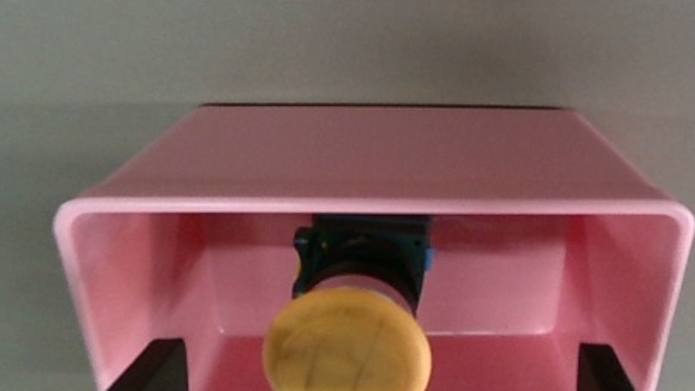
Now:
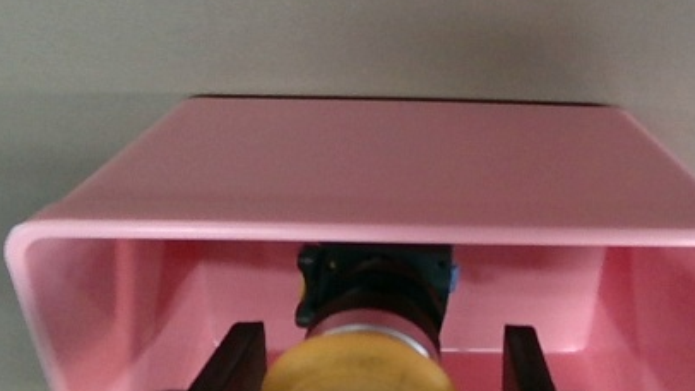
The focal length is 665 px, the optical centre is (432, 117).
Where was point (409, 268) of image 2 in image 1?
[390, 244]
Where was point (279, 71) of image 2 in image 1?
[277, 82]
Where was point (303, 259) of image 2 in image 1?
[299, 240]
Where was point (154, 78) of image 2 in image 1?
[169, 89]
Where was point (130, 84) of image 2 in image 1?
[148, 95]
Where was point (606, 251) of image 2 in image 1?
[568, 238]
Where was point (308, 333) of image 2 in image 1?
[303, 295]
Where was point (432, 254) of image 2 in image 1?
[409, 234]
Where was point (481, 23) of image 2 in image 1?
[451, 38]
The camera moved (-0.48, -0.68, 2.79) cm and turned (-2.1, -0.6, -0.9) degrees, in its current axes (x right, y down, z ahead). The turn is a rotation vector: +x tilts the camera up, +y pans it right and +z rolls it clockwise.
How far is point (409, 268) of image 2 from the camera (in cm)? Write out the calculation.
In image 1: (390, 244)
Lens distortion: small
With the camera's turn undone = (390, 244) rotated by (2.1, 0.6, 0.9) degrees = (395, 218)
Disparity in y = 218 − 268 = -50 px
Pixels from centre = 218 − 117 = 101 px
Depth = (focal length × move down − pixels from centre × move ahead) ÷ disparity = (665 × (-0.68) − 101 × 2.79) ÷ (-50) = (-452.2 − 281.79) ÷ (-50) = -733.99 ÷ (-50) = 14.7 cm
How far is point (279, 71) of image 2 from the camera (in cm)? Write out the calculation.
In image 1: (277, 82)
Lens distortion: small
With the camera's turn undone = (277, 82) rotated by (2.1, 0.6, 0.9) degrees = (285, 55)
Disparity in y = 55 − 71 = -16 px
Pixels from centre = 55 − 117 = -62 px
Depth = (focal length × move down − pixels from centre × move ahead) ÷ disparity = (665 × (-0.68) − (-62) × 2.79) ÷ (-16) = (-452.2 − (-172.98)) ÷ (-16) = -279.22 ÷ (-16) = 17.5 cm
